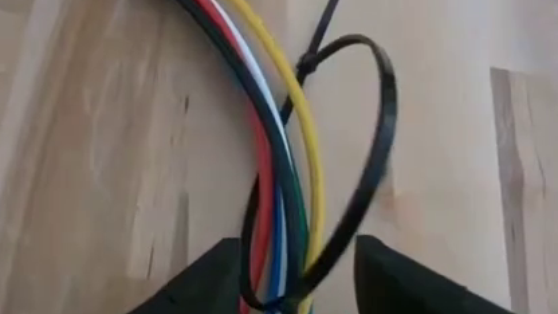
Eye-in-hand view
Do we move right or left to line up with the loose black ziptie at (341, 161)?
From the hand's current position, the loose black ziptie at (341, 161) is to the right.
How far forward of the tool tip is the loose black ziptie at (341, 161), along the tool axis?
To be level with the loose black ziptie at (341, 161), the gripper must still advance 5.3 cm.
